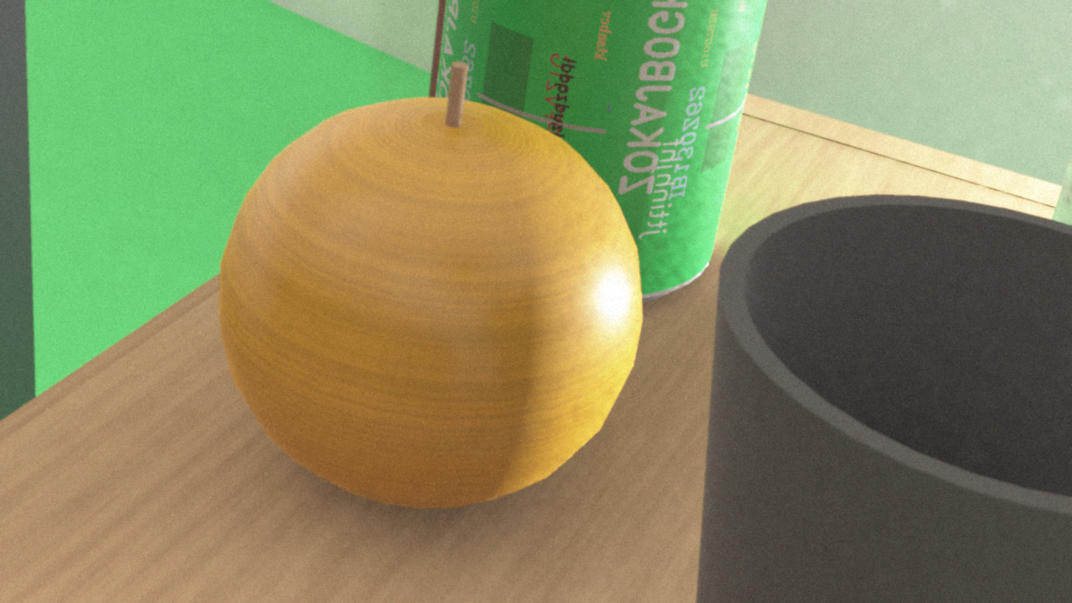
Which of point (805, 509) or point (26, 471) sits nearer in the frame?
point (805, 509)

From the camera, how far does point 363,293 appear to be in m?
0.238

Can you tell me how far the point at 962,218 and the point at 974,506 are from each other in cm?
6.6

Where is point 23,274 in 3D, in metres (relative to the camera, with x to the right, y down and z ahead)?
(-0.357, -0.019, 1.120)

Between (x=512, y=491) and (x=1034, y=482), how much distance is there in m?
0.083

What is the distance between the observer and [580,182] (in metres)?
0.257

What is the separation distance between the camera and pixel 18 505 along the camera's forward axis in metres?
0.262

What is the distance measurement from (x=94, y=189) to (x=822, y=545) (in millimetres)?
3009

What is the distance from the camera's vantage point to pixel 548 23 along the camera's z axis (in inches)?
12.17

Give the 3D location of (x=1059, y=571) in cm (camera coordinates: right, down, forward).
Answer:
(5.3, 2.7, 16.2)

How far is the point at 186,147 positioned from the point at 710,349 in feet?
9.924

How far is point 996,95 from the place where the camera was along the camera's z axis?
9.555 feet

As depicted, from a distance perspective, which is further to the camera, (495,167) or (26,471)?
(26,471)

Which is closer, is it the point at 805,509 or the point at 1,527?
the point at 805,509

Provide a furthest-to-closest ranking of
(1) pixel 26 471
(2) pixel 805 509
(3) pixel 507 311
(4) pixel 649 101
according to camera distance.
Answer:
1. (4) pixel 649 101
2. (1) pixel 26 471
3. (3) pixel 507 311
4. (2) pixel 805 509

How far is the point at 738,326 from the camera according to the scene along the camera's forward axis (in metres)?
0.180

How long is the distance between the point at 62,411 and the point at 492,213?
0.095 meters

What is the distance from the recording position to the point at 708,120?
1.068 feet

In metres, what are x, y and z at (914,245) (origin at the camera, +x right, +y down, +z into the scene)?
(0.051, -0.007, 0.217)

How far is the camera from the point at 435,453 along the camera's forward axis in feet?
0.805

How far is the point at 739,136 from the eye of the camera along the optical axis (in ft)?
1.421

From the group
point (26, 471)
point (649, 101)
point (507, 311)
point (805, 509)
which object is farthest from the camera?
point (649, 101)

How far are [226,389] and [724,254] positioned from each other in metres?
0.128
